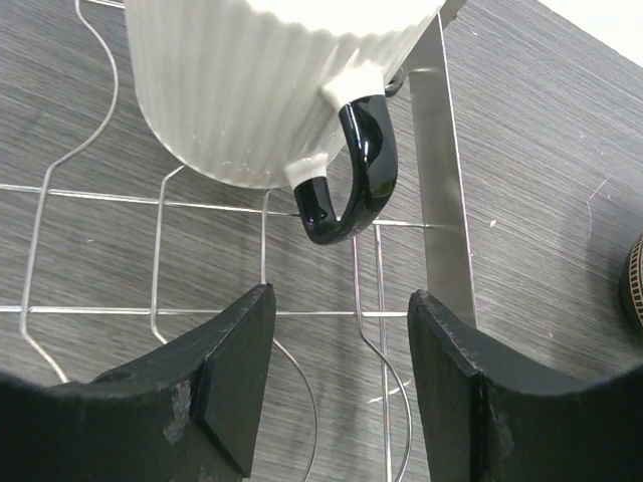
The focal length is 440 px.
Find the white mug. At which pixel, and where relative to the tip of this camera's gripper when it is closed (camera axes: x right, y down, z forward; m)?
[259,90], offset (-0.023, -0.060, -0.032)

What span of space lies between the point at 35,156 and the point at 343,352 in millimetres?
166

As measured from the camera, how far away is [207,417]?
0.261 ft

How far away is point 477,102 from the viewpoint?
0.946 ft

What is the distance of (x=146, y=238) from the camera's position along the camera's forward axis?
203 millimetres

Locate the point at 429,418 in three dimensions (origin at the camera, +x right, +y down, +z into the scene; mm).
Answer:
(28, 45, 108)

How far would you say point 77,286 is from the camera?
0.189 m

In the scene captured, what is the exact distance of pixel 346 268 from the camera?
0.227 meters

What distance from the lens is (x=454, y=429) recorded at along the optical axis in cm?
8.4

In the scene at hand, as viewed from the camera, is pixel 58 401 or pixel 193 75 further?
pixel 193 75

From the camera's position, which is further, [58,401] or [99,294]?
[99,294]

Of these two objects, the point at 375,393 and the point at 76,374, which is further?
the point at 375,393

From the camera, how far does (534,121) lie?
30.0 cm

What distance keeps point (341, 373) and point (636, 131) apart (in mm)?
312

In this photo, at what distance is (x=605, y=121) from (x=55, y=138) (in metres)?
0.364

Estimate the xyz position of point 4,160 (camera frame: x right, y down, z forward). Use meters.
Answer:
(-0.136, -0.035, 0.195)

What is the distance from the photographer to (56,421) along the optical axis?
45 mm

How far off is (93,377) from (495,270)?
21.4 cm
